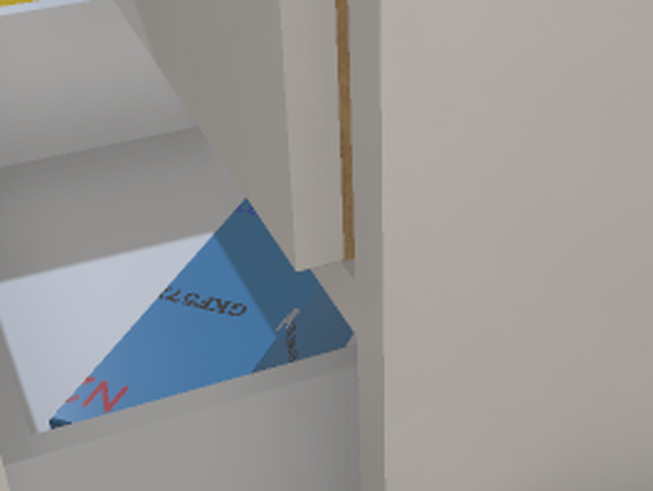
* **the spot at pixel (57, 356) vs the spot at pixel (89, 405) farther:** The spot at pixel (57, 356).
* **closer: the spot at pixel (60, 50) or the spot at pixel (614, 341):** The spot at pixel (614, 341).
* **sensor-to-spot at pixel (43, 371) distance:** 0.428 meters.
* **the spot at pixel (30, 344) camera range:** 0.440 meters.
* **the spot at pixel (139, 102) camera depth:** 0.548 meters.
